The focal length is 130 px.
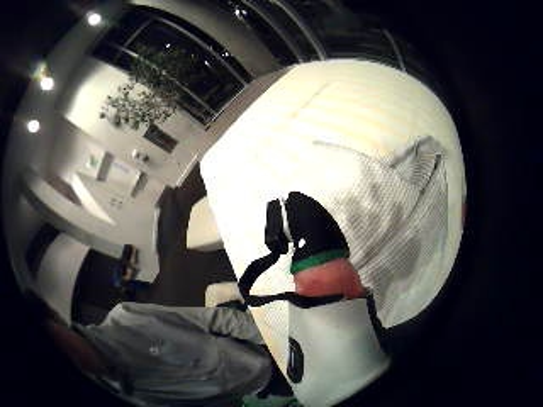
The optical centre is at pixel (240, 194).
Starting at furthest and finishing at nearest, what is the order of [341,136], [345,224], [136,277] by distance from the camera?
1. [136,277]
2. [341,136]
3. [345,224]

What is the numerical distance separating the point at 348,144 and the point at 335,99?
21.0cm

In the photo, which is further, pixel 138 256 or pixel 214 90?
pixel 214 90

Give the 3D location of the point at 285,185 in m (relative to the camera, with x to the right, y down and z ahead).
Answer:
(0.100, -0.019, 0.282)

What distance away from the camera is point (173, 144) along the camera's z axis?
237.6cm

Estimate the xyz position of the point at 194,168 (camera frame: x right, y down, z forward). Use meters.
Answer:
(-0.993, -0.551, 2.687)

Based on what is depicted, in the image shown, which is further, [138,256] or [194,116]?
[194,116]

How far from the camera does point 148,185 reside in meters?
2.570

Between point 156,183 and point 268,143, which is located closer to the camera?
point 268,143

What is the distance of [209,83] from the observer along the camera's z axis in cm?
226.3

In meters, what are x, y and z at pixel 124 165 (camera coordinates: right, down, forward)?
(-2.395, -0.602, 2.099)

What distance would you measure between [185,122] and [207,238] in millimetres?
2337

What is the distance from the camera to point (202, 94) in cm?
235.1

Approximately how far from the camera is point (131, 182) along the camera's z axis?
2.348 meters

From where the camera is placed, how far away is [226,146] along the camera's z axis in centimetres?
61.6

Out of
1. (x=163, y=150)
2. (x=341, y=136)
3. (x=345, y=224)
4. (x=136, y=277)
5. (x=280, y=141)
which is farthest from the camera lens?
(x=163, y=150)

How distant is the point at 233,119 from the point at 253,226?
74.4 centimetres

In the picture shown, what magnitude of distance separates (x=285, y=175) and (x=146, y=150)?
112.09 inches

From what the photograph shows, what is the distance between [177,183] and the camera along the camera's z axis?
2878 millimetres

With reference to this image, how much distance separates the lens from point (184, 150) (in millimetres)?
2531

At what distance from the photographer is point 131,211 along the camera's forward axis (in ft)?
7.898

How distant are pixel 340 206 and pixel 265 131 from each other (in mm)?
376

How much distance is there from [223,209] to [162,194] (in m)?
3.024
